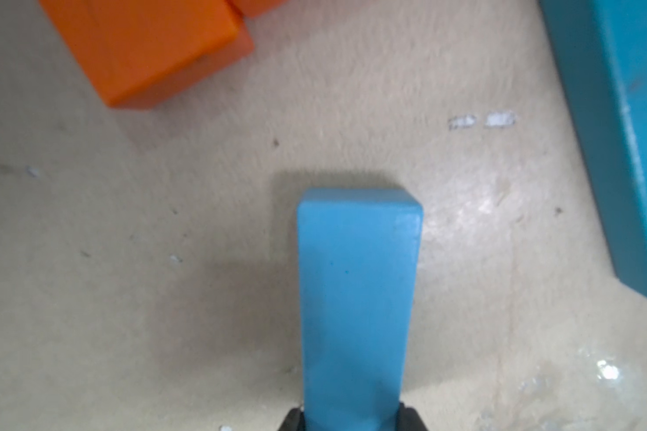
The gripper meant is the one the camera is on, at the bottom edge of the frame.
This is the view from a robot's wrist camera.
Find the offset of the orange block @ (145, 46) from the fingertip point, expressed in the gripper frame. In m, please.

left 0.037, then up 0.096, then back 0.001

